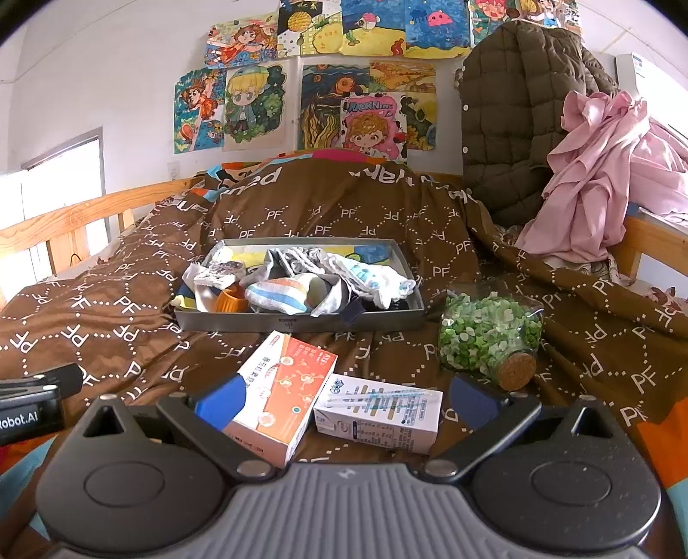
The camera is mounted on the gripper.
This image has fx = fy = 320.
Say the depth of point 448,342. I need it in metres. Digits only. 0.357
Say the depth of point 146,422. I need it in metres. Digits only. 0.072
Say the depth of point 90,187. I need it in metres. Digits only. 1.198
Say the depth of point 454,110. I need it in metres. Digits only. 1.036
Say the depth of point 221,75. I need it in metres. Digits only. 1.002
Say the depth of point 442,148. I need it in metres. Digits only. 1.103
